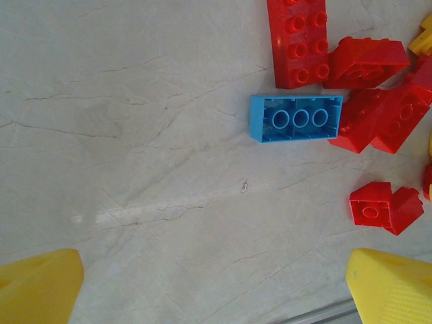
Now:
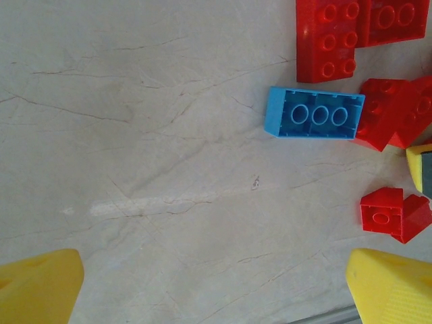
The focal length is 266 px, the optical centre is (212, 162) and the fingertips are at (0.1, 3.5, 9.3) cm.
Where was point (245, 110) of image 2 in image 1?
[228, 118]
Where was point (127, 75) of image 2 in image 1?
[113, 94]
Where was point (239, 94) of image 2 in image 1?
[222, 104]
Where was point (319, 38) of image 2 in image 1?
[291, 47]
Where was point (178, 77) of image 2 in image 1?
[161, 93]
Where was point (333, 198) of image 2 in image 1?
[322, 195]
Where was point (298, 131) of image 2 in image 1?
[282, 134]
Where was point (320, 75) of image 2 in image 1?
[295, 82]
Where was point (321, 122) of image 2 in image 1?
[302, 125]
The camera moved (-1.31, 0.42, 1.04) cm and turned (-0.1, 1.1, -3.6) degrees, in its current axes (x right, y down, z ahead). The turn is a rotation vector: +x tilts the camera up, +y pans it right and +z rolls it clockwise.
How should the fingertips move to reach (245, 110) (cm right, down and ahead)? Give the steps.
In image 1: (228, 118)
Lens distortion: small
Without the rotation = (228, 118) rotated by (0.1, -1.1, 3.6) degrees = (226, 119)
Shift in x = 226 - 245 = -19 px
Pixels from centre = 226 - 212 = 14 px
Depth = (focal length × move right - pixels from centre × move ahead) / shift = (266 × (-1.31) - 14 × 1.04) / (-19) = (-348.46 - 14.56) / (-19) = -363.02 / (-19) = 19.1 cm
Right of the camera = (x - centre x) × depth / focal length = (245 - 212) × 19.1 / 266 = 2.4 cm
Down from the camera = (y - centre y) × depth / focal length = (110 - 162) × 19.1 / 266 = -3.7 cm
From the fingertips = (right, down, depth) - fingertips = (2.4, -3.7, 19.1) - (0.1, 3.5, 9.3) = (2.3, -7.2, 9.8) cm
Between the fingers? no
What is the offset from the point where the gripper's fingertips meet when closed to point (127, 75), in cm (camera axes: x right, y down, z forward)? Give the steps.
In image 1: (113, 94)
Lens distortion: small, but the shift is too small to rely on once the turn is undone
Depth ≈ 15.7 cm
Right of the camera = (x - centre x) × depth / focal length = (127 - 212) × 15.7 / 266 = -5.0 cm
Down from the camera = (y - centre y) × depth / focal length = (75 - 162) × 15.7 / 266 = -5.1 cm
From the fingertips = (right, down, depth) - fingertips = (-5.0, -5.1, 15.7) - (0.1, 3.5, 9.3) = (-5.1, -8.6, 6.4) cm
Between the fingers? no
